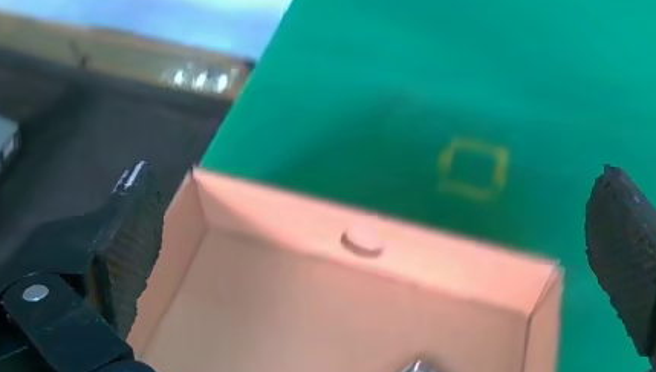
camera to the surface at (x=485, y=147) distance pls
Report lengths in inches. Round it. It's about 15 in away.
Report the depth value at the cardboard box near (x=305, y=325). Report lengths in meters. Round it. The cardboard box near (x=305, y=325) sits about 0.32 m away.
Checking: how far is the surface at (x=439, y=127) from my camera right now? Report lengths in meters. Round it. That's 0.39 m.
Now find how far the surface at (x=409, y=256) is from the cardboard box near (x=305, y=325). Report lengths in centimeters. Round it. Straight line: 6 cm.
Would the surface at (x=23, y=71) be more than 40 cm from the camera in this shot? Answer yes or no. Yes
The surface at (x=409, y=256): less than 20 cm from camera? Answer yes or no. No
